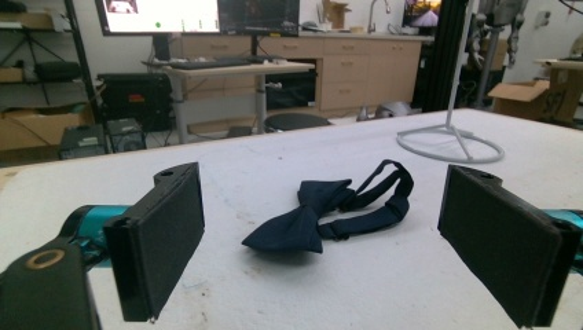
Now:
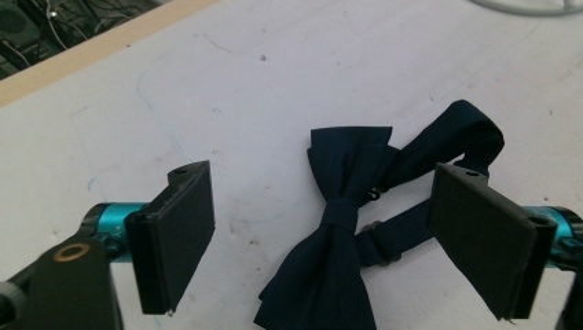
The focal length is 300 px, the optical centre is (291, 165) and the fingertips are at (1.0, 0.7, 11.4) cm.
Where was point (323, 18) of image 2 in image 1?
[322, 148]
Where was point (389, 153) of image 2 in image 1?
[348, 191]
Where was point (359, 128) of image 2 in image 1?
[331, 182]
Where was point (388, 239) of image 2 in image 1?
[340, 225]
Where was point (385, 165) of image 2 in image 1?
[344, 195]
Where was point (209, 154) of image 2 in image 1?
[234, 187]
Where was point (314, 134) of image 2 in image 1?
[303, 183]
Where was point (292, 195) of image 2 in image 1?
[282, 208]
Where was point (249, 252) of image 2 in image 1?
[246, 226]
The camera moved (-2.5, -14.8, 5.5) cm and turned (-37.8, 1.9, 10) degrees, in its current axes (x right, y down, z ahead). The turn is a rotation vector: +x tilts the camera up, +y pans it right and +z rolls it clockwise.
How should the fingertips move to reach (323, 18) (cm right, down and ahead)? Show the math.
In image 1: (322, 148)
Lens distortion: small
Without the rotation = (322, 148) rotated by (37.8, -1.9, -10) degrees = (294, -101)
Disparity in y = -101 - 18 = -119 px
Pixels from centre = -101 - 165 = -266 px
Depth = (focal length * move down - pixels from centre * move ahead) / disparity = (300 * (-14.8) - (-266) * 5.5) / (-119) = (-4440 - (-1463)) / (-119) = -2977 / (-119) = 25.0 cm
Right of the camera = (x - centre x) * depth / focal length = (323 - 291) * 25.0 / 300 = 2.7 cm
Down from the camera = (y - centre y) * depth / focal length = (18 - 165) * 25.0 / 300 = -12.2 cm
Offset = (right, down, depth) - fingertips = (2.7, -12.2, 25.0) - (1.0, 0.7, 11.4) = (1.7, -12.9, 13.6) cm
If I closed now, would that point be between the fingertips? no
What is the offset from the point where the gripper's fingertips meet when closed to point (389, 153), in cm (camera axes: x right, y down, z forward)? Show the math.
In image 1: (348, 191)
Lens distortion: small
Without the rotation = (348, 191) rotated by (37.8, -1.9, -10) degrees = (332, -40)
Disparity in y = -40 - 153 = -193 px
Pixels from centre = -40 - 165 = -205 px
Depth = (focal length * move down - pixels from centre * move ahead) / disparity = (300 * (-14.8) - (-205) * 5.5) / (-193) = (-4440 - (-1127.5)) / (-193) = -3312.5 / (-193) = 17.2 cm
Right of the camera = (x - centre x) * depth / focal length = (389 - 291) * 17.2 / 300 = 5.6 cm
Down from the camera = (y - centre y) * depth / focal length = (153 - 165) * 17.2 / 300 = -0.7 cm
Offset = (right, down, depth) - fingertips = (5.6, -0.7, 17.2) - (1.0, 0.7, 11.4) = (4.6, -1.4, 5.8) cm
If I closed now, would that point be between the fingertips? no
